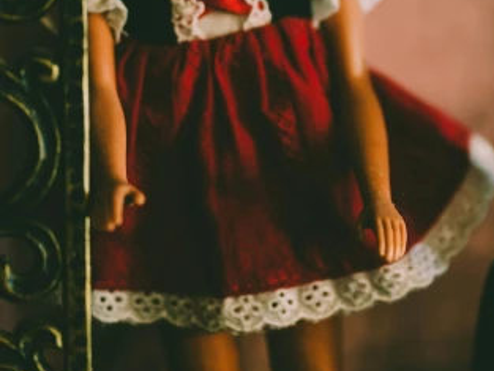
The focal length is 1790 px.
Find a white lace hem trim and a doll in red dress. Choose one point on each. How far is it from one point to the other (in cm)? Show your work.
White lace hem trim: pixel (332, 288), depth: about 47.1 cm
Doll in red dress: pixel (250, 104), depth: about 46.9 cm
Gap in the image plane: about 5.3 cm
Depth gap = 47.1 - 46.9 = 0.2 cm
Distance = sqrt(gap in the image plane^2 + depth gap^2) = sqrt(5.3^2 + 0.2^2) = 5.3 cm
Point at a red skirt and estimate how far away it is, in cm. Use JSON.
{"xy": [272, 187], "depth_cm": 46.8}
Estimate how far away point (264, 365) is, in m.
0.473
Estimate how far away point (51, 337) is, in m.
0.450
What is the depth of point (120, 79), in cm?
46.4
